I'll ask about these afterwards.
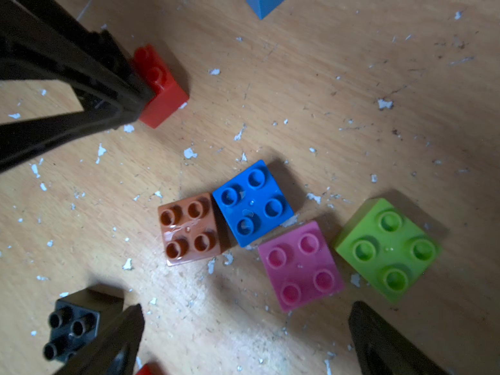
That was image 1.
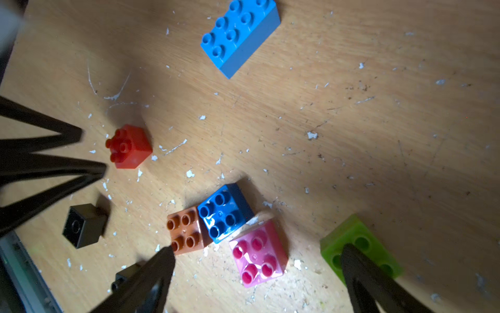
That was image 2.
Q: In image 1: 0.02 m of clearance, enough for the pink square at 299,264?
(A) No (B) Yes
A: A
